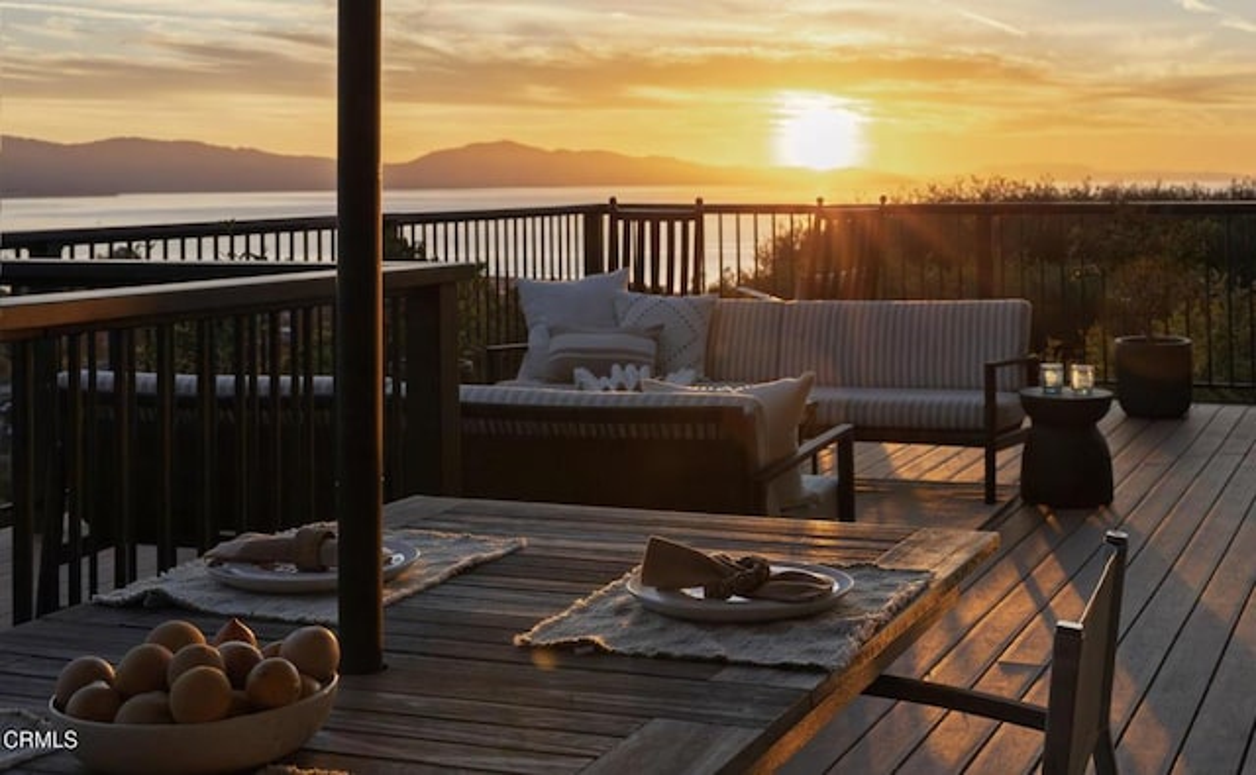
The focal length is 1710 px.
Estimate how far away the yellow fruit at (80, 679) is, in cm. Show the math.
Edges: (53, 700), (114, 667)
Physical span ≈ 5.4 cm
Apparent span = sqrt((114 - 53)^2 + (700 - 667)^2) = 69 px
Distance = focal length * physical span / apparent span = 1710 * 5.4 / 69 = 133.8 cm
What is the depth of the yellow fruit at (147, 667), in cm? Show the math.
Edges: (115, 670), (168, 670)
Physical span ≈ 4.1 cm
Apparent span = 168 - 115 = 53 px
Distance = focal length * physical span / apparent span = 1710 * 4.1 / 53 = 132.3 cm
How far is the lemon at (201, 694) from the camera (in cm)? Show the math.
Edges: (168, 694), (233, 694)
Physical span ≈ 4.9 cm
Apparent span = 233 - 168 = 65 px
Distance = focal length * physical span / apparent span = 1710 * 4.9 / 65 = 128.9 cm
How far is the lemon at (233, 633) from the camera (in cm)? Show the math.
Edges: (214, 638), (257, 638)
Physical span ≈ 3.7 cm
Apparent span = 257 - 214 = 43 px
Distance = focal length * physical span / apparent span = 1710 * 3.7 / 43 = 147.1 cm
